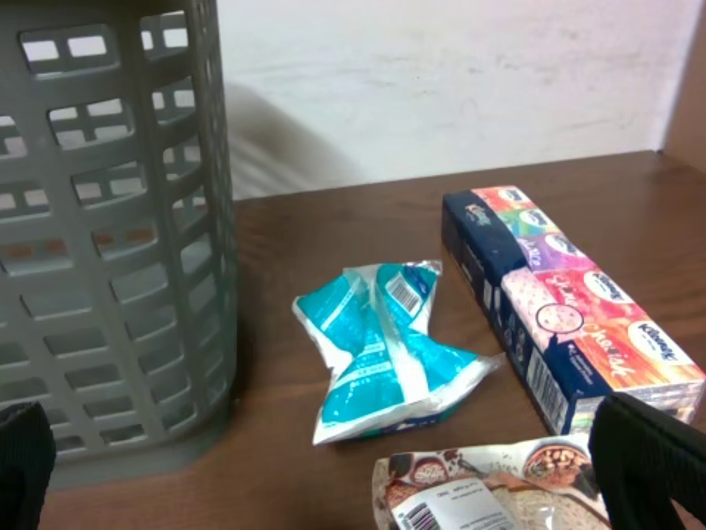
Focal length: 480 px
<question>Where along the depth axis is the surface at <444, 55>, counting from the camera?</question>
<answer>I'd estimate 57.0 cm.</answer>
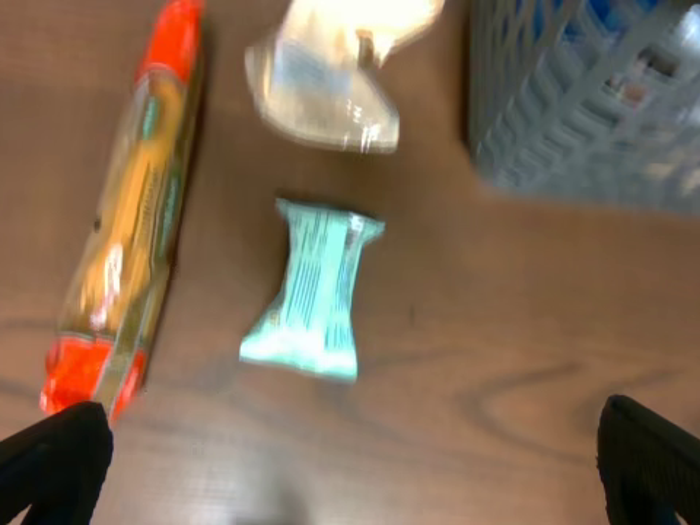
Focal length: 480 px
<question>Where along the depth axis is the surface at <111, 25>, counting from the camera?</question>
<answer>I'd estimate 39.5 cm.</answer>
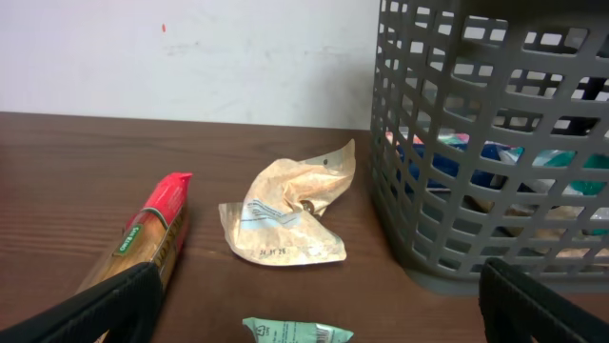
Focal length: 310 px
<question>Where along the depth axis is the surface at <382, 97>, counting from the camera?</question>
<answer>I'd estimate 35.4 cm.</answer>
